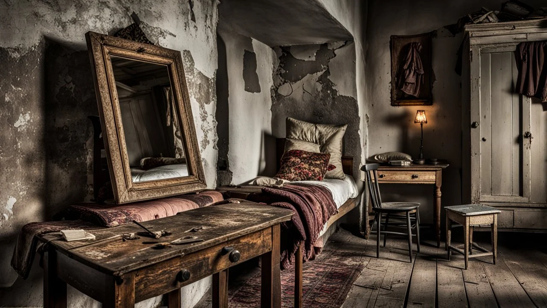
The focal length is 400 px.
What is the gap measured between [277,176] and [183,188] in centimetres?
183

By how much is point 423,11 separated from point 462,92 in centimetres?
117

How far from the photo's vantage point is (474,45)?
4.37 m

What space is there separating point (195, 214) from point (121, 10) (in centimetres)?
126

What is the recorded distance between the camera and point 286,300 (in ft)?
9.57

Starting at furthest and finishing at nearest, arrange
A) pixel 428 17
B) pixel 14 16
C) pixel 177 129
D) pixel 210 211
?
pixel 428 17 → pixel 177 129 → pixel 210 211 → pixel 14 16

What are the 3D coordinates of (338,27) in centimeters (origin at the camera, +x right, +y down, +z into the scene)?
(68, -132, 422)

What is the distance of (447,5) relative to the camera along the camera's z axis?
5.04 meters

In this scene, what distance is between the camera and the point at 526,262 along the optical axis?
371 cm

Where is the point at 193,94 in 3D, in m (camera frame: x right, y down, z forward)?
(-0.59, -0.44, 2.96)

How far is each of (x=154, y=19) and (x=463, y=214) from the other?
2.95m

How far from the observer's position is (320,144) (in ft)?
15.5

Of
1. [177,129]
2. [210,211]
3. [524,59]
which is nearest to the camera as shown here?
[210,211]

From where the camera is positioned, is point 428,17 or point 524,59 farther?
point 428,17

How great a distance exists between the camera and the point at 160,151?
2.44m

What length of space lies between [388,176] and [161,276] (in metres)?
3.58

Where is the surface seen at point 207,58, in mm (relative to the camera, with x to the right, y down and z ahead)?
(-522, -751, 3168)

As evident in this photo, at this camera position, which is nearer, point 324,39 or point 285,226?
point 285,226

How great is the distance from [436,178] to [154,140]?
10.7 feet

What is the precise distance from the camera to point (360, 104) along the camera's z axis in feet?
16.2

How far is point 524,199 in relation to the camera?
4.24 meters

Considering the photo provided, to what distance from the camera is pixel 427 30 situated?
514 cm

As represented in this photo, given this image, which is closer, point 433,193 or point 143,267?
point 143,267
